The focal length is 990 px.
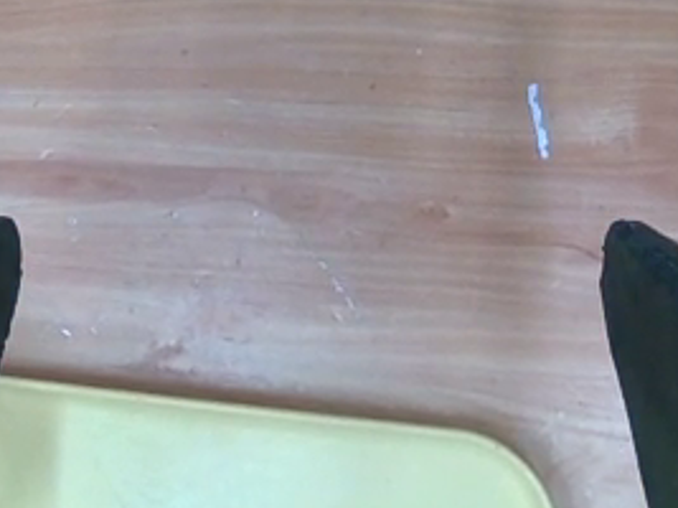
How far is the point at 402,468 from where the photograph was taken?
13.60 inches

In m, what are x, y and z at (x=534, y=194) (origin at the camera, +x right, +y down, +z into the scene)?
(0.067, -0.021, 0.338)

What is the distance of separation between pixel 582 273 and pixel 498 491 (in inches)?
3.05

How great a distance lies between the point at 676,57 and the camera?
1.077ft

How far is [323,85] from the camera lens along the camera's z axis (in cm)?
34.9

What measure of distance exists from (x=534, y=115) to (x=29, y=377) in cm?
20.5

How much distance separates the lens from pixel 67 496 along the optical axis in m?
0.366

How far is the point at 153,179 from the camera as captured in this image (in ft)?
1.181

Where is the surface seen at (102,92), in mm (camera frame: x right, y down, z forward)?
(-88, -60, 363)

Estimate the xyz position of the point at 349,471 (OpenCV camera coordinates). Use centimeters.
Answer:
(0.4, 7.2, 34.9)

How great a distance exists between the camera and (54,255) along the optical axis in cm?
36.7

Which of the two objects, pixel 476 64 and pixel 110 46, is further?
pixel 110 46

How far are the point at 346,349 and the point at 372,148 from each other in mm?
70

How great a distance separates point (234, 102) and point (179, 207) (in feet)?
0.140

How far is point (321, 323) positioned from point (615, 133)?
121 mm

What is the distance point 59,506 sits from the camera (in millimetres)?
366

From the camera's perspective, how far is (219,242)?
0.357 m

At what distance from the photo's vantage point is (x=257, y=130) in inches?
13.90

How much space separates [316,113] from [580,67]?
9.3cm
